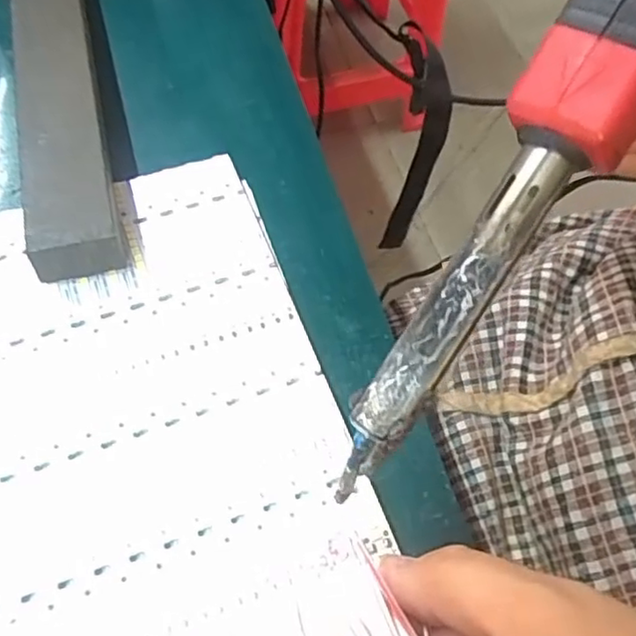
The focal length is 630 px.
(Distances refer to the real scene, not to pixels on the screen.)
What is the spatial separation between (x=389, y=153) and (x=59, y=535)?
1138 millimetres

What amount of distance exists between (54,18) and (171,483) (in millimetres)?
219

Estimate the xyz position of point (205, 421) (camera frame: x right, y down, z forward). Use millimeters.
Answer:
(-39, 36, 216)

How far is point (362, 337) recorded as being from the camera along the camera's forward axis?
0.24 m

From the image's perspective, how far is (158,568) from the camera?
7.58 inches

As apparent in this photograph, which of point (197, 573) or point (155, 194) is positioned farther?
point (155, 194)

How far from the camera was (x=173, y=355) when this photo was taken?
0.23 meters

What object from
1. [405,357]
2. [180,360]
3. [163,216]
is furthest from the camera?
[163,216]

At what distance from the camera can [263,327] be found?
0.765 feet

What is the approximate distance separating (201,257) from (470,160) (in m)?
1.04

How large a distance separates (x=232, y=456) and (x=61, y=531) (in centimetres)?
5.8

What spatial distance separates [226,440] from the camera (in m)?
0.21

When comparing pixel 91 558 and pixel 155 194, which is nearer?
pixel 91 558

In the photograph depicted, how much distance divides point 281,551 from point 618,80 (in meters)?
0.16

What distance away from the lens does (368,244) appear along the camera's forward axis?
1.16 m

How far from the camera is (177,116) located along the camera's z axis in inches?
11.41

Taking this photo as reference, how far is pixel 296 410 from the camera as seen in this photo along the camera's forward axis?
0.723ft

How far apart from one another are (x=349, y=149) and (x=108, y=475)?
1.11 m

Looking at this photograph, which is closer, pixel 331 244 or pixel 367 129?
pixel 331 244

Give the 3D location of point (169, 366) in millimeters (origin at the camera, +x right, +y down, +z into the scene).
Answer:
(-53, 17, 223)

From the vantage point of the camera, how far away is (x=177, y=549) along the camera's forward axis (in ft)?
0.64

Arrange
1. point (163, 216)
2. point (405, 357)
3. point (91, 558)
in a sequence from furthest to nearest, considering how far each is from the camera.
point (163, 216) > point (91, 558) > point (405, 357)

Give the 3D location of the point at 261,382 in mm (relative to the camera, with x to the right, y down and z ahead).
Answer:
(-20, 23, 224)
